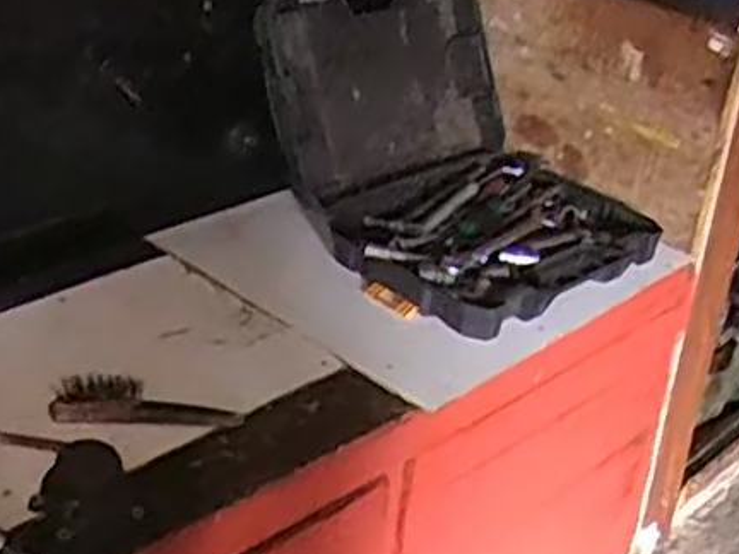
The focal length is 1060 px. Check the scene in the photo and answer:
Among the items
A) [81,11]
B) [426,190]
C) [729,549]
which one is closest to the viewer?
[81,11]

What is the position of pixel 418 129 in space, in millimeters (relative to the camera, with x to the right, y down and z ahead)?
(75, -226, 1623)

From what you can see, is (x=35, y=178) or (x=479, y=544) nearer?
(x=35, y=178)

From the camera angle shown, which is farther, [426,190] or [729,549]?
[729,549]

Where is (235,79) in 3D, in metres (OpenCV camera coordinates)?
(-0.185, -0.272, 1.468)

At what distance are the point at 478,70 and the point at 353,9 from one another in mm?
300

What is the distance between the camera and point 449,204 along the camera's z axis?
153.8cm

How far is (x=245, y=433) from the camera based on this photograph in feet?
3.839

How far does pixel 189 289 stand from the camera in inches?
57.10

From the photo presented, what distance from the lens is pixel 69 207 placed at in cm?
149.0

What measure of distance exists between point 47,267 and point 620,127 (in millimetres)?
886

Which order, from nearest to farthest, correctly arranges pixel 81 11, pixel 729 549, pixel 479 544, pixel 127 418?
pixel 127 418, pixel 81 11, pixel 479 544, pixel 729 549

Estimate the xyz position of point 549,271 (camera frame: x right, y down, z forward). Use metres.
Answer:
(0.247, -0.008, 1.447)

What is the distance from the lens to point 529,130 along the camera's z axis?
1.763 meters

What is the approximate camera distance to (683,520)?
6.580 feet

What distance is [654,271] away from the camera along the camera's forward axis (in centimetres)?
153.3

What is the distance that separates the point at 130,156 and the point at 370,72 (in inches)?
14.74

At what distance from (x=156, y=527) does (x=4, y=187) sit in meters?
0.626

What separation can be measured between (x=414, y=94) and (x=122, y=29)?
1.541ft

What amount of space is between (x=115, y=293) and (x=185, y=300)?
0.313ft

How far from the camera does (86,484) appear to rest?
1.004 m

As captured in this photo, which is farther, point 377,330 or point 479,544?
point 479,544

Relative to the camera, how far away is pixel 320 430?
3.998 ft
